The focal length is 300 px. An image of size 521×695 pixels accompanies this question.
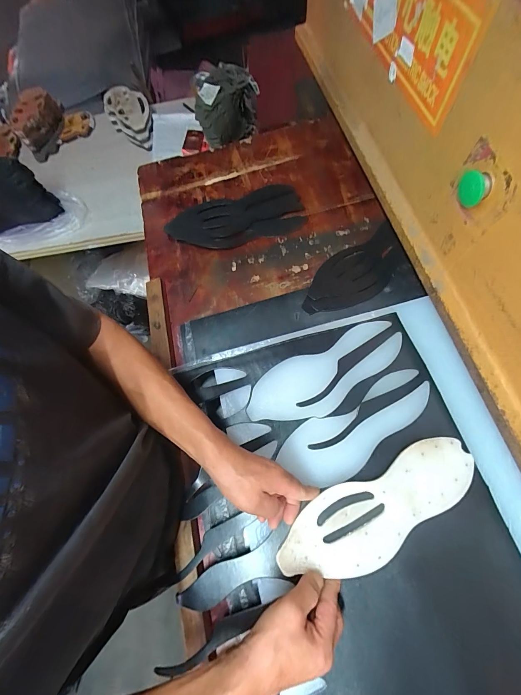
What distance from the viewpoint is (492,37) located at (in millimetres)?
301

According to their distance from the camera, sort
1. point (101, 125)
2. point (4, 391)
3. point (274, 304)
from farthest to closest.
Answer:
point (101, 125)
point (274, 304)
point (4, 391)

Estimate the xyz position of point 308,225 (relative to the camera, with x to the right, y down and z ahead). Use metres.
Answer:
(0.103, -0.263, 0.648)

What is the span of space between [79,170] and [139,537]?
3.960 ft

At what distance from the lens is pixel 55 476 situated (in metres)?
0.23

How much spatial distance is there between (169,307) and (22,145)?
946mm

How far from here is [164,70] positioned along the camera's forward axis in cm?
184.0

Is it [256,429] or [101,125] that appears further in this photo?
[101,125]

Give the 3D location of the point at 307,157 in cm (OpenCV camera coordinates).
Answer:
(11.3, -45.6, 72.4)

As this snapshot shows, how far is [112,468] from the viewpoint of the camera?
290 mm

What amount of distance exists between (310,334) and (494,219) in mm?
285

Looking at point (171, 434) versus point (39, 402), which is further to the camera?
point (171, 434)

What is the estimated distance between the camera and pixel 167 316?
23.76 inches

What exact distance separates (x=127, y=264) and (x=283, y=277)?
0.89 meters

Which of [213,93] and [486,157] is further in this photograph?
[213,93]

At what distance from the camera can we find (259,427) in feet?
1.58

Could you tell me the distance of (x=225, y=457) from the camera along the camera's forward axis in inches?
14.51

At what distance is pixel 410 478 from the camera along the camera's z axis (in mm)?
413

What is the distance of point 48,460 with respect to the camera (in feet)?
0.75

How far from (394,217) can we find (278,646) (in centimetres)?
59.6

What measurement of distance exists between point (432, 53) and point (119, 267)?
3.811 feet

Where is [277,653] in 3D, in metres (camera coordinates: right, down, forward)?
(0.017, 0.305, 0.300)

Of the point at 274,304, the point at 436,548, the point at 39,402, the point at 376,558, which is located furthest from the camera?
the point at 274,304
